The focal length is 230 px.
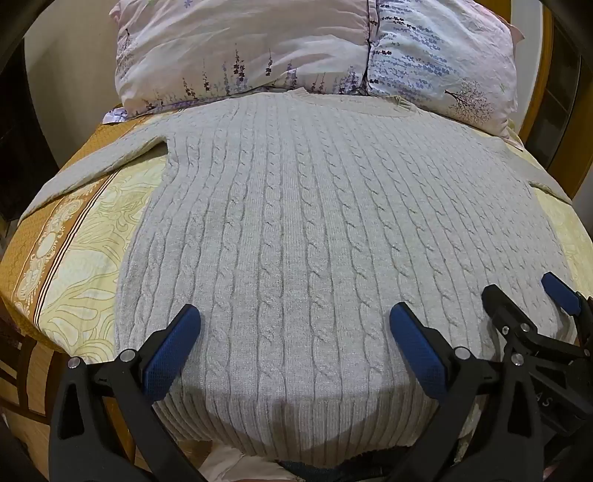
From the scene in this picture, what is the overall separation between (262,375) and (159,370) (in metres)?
0.046

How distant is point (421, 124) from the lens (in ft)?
0.925

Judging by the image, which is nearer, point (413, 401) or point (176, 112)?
point (413, 401)

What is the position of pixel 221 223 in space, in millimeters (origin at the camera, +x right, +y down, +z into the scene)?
(-49, -13, 147)

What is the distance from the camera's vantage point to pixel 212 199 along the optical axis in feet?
0.533

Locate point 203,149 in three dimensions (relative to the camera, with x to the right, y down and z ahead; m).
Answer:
(-0.095, -0.097, 0.213)

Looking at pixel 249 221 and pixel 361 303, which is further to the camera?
pixel 249 221

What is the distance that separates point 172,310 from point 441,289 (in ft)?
0.506

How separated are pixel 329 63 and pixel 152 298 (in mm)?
414

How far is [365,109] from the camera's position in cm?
30.3

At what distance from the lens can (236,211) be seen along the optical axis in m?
0.154

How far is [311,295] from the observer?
0.117 meters

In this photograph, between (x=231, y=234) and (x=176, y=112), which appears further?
(x=176, y=112)

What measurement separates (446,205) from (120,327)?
0.254 meters

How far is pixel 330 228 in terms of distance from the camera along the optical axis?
147mm

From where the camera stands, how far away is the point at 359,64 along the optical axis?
0.317 meters

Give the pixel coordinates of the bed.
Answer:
(85, 259)

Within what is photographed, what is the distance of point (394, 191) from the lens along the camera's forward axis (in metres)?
0.174
